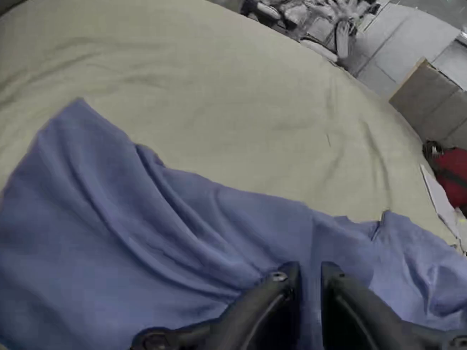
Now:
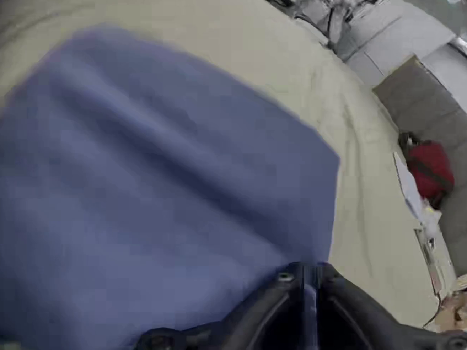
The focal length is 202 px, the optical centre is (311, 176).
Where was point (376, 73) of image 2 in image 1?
[390, 83]
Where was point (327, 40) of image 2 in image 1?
[336, 57]
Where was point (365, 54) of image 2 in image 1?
[376, 65]
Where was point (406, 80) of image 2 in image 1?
[421, 86]
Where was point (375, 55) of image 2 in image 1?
[386, 65]
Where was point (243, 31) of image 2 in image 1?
[252, 63]
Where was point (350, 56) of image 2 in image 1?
[361, 69]
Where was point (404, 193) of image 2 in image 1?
[436, 208]
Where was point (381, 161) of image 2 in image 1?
[409, 179]
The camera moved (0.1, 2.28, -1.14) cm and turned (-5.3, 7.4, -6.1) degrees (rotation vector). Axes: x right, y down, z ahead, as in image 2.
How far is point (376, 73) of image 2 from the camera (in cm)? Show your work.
In image 1: (390, 83)
Lens distortion: too large to triangulate
Depth ≈ 260.3 cm
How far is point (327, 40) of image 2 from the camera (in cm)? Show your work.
In image 1: (336, 57)
Lens distortion: too large to triangulate
Depth ≈ 210.7 cm
